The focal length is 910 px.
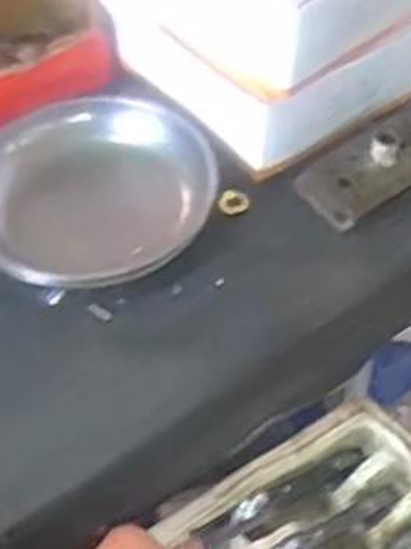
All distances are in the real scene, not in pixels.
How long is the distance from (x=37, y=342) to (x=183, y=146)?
21.5 cm

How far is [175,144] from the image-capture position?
0.808 metres

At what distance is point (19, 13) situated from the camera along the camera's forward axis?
0.933m

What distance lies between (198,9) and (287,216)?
213 mm

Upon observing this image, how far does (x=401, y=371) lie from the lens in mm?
1375

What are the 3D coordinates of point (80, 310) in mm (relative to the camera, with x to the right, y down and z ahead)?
(-100, 29, 745)

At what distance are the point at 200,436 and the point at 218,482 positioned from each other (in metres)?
0.080

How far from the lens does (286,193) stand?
0.797 m

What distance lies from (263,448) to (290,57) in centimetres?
34.0

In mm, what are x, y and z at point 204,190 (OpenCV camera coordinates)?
(0, -72, 793)

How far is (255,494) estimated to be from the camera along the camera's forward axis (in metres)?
0.763

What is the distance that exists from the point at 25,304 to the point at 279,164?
0.250m

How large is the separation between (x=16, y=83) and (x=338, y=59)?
29.5cm

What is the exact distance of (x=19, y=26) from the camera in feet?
3.099

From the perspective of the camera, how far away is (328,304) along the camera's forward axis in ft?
2.426

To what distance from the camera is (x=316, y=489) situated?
0.805 metres

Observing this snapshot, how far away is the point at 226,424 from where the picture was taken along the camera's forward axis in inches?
28.77

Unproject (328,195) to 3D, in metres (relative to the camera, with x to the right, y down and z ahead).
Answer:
(0.108, -0.069, 0.789)

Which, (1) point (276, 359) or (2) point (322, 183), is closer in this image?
(1) point (276, 359)
